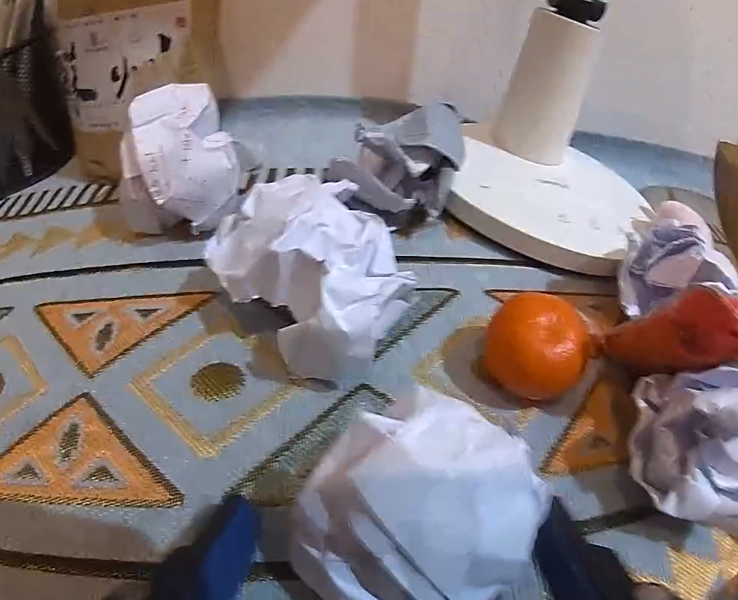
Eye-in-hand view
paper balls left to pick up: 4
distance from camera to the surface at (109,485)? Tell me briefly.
Maybe 11.6cm.
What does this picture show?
It shows crumpled paper balls and an orange fruit on a patterned cloth, seen from just behind a gripper.
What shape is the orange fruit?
It is round, like a ball.
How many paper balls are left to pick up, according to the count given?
4 paper balls
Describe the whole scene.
Several crumpled balls of paper are scattered over a patterned cloth, with an orange fruit and a red object among them on the right. Behind them are a round white stand, a brown package and a dark mesh container near a pale wall. The tips of a dark blue gripper show at the bottom, on either side of the nearest paper ball.
